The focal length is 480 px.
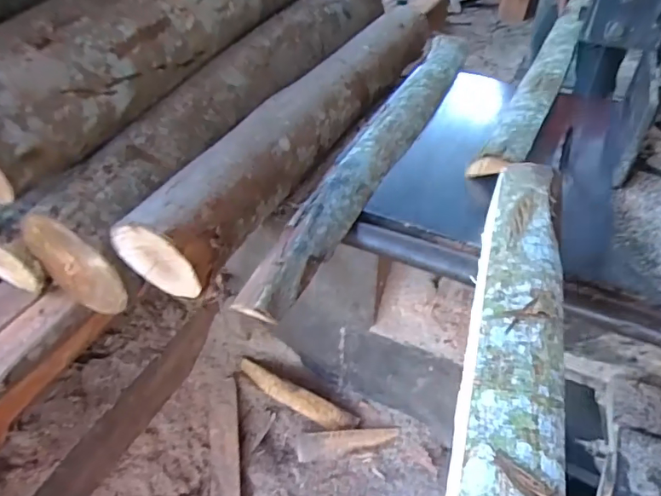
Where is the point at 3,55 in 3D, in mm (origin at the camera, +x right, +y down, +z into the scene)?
(-499, -295, 743)

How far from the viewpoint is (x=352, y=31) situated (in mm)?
1360

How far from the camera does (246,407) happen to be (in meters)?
1.321

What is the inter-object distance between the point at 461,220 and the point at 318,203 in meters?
0.255

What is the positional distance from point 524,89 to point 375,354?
0.734 metres

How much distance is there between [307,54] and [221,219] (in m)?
0.623

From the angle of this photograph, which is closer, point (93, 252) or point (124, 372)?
point (93, 252)

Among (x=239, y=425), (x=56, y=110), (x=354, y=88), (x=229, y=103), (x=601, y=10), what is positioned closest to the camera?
(x=601, y=10)

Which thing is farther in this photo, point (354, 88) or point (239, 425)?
point (239, 425)

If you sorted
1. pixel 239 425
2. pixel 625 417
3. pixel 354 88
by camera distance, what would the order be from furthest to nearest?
pixel 239 425
pixel 354 88
pixel 625 417

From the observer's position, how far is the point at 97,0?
0.859 metres

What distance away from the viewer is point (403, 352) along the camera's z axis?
114.5 centimetres

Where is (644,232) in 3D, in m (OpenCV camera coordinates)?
(0.536, -0.027, 0.802)

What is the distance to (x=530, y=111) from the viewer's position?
1007mm

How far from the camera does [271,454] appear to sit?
128.9 cm

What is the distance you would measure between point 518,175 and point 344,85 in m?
0.546

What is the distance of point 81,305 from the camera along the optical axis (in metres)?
0.994

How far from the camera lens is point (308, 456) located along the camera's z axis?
1.284 meters

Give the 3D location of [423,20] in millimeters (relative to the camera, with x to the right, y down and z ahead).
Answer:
(288, -697, 1451)

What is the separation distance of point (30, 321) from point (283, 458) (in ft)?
2.305

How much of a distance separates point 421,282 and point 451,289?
2.71 inches

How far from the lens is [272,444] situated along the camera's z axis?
1.301 metres

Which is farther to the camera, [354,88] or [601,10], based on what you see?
[354,88]
